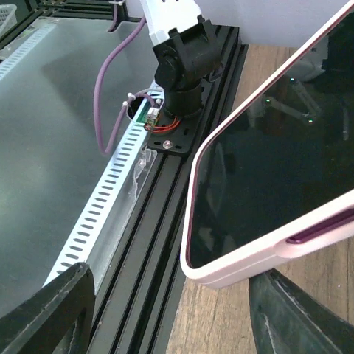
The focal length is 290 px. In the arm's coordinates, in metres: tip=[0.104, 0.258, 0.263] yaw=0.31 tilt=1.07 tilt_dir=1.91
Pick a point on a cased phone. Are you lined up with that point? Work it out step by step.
Cased phone: pixel (302, 162)
Where the gripper would land if it went straight down: (183, 353)
Offset right in the picture ≈ 0.038 m
Offset up in the picture ≈ 0.024 m
Picture right, in the arm's axes = (cos(yaw), sin(yaw)) = (cos(0.31), sin(0.31)) = (0.952, 0.305)
Picture up, in the arm's axes = (-sin(yaw), cos(yaw)) = (-0.305, 0.952)
Move = offset right * picture right + offset up * picture up = 0.038 * (0.952, 0.305) + 0.024 * (-0.305, 0.952) = (0.029, 0.034) m
Goal = tip + move = (0.104, 0.258) + (0.029, 0.034) = (0.133, 0.292) m
Distance to move = sqrt(0.029^2 + 0.034^2) = 0.045 m
Lined up (within 0.02 m)? 0.045 >= 0.02, so no
